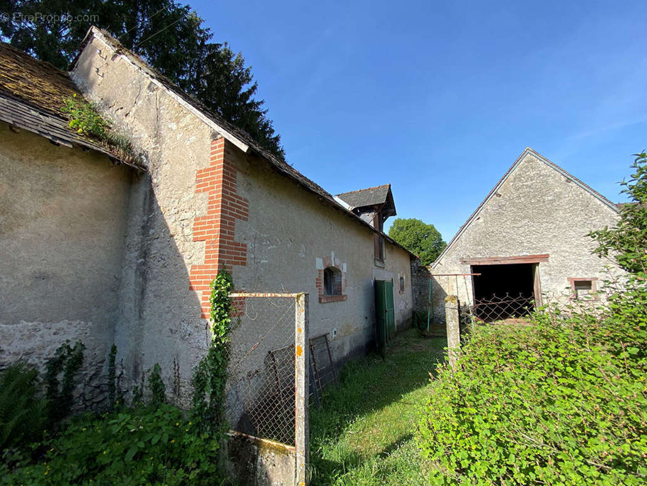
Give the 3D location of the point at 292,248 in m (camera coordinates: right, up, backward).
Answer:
(-0.57, -0.11, -5.14)

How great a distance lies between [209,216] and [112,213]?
6.12ft

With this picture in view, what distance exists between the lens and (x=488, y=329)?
2.99 m

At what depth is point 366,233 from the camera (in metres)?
9.24

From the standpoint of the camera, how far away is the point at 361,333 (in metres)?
8.00

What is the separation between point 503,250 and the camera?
37.2 ft

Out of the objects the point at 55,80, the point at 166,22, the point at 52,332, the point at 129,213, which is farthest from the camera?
the point at 166,22

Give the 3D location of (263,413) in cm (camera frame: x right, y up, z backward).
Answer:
(-85, -241, -393)

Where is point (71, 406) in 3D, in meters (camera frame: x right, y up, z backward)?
(-3.45, -2.24, -3.81)

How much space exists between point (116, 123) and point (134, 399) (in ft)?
15.0

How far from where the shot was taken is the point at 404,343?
10305 millimetres

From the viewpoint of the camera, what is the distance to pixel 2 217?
3.38 metres

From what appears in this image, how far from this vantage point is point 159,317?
396 centimetres

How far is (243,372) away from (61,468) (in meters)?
1.87

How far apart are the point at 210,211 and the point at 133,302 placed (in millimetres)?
1945

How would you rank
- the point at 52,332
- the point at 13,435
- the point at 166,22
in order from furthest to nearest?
1. the point at 166,22
2. the point at 52,332
3. the point at 13,435

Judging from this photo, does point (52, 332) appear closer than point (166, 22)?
Yes

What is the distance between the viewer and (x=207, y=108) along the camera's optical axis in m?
5.44

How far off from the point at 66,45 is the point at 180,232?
35.0 feet

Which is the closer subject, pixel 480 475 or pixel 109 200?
pixel 480 475

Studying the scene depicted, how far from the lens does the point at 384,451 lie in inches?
136

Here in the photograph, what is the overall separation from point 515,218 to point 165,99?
489 inches
